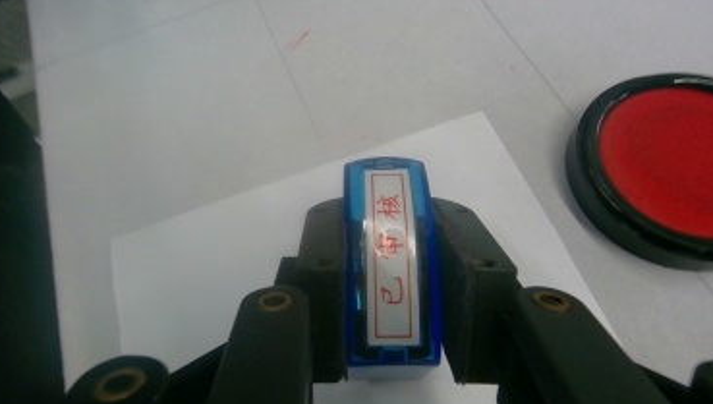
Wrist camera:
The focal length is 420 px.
- camera to the blue stamp at [389, 261] distance pls
- 85 mm, roughly.
- how far away is the surface at [598, 113] from the camera in this shot
- The surface at [598, 113] sits about 146 mm away.
- From where the camera is, is the surface at [78, 362] the more distant one compared to the surface at [10, 130]?
- No.
- What distance separates the surface at [410, 62] from the camera?
- It's 177 mm away.
- how far away is the surface at [126, 254] from the camera in this shot
- About 149 mm.
- So how far away from us is the surface at [24, 281] in this picture?
- The surface at [24, 281] sits about 155 mm away.
